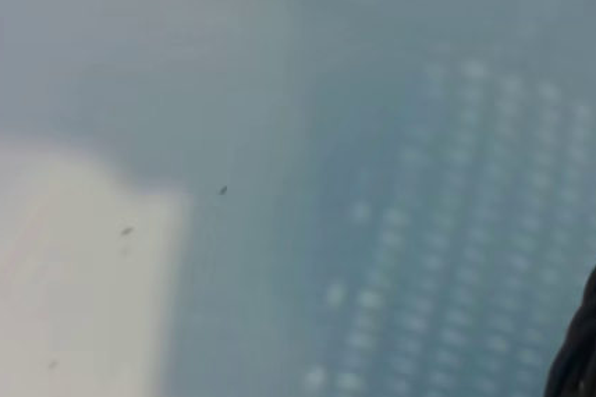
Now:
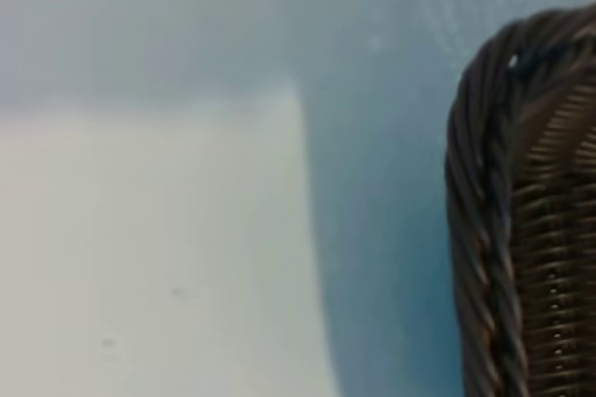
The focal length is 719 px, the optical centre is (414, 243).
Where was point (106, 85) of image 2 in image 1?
out of view
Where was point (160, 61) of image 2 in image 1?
out of view
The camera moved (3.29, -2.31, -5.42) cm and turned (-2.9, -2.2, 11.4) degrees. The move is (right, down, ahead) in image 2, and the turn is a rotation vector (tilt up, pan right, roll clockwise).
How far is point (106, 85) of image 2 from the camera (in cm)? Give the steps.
Same point in image 1: out of view, so can't triangulate
Depth ≈ 12.6 cm
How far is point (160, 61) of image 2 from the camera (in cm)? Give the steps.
Same point in image 1: out of view, so can't triangulate
Depth ≈ 12.8 cm
